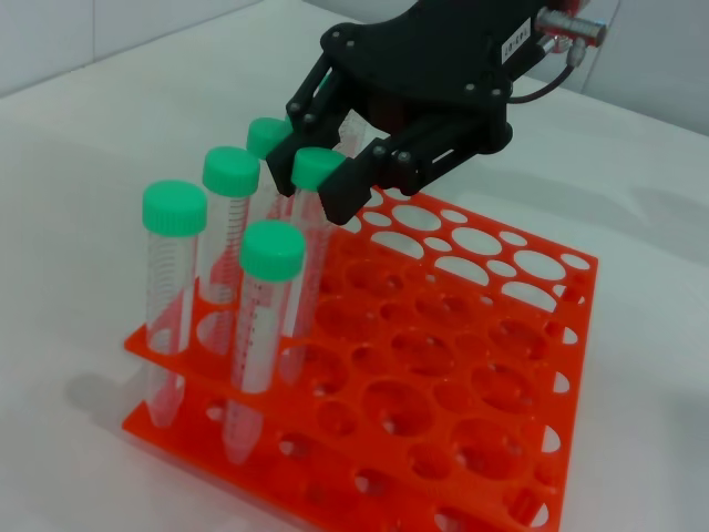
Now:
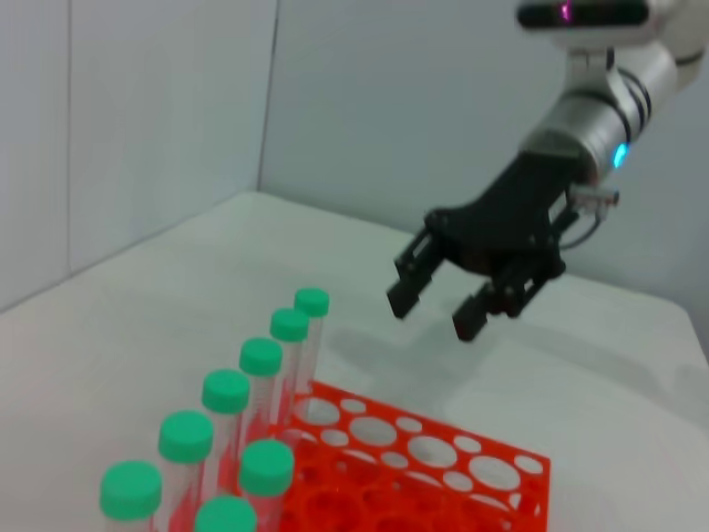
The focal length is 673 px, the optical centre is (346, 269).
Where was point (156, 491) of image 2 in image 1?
[202, 210]
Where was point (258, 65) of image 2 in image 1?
out of view
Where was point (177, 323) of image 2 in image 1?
[208, 115]
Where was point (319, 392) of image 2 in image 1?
hidden
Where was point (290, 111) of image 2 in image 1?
out of view
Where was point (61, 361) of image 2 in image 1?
[89, 138]
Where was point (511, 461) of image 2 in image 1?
[557, 257]
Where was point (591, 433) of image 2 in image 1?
[632, 253]
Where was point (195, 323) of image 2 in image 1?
[227, 117]
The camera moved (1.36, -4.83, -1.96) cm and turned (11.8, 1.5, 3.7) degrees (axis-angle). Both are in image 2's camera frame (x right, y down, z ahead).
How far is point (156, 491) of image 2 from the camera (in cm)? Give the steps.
Match in image 1: (202, 210)
Lens distortion: small
Corrected for the turn = (202, 210) rotated by (-11.8, -1.5, -3.7) degrees = (184, 359)
Parallax in y = 359 - 491 = -132 px
Pixels from centre = 359 - 269 = 90 px
Depth = (focal length · move down - pixels from centre · move ahead) / parallax = (673 · (-4.83) - 90 · (-1.96)) / (-132) = (-3250.59 - (-176.4)) / (-132) = -3074.19 / (-132) = 23.3 cm
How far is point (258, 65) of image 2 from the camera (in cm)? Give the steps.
Match in image 1: out of view, so can't triangulate
Depth ≈ 87.6 cm
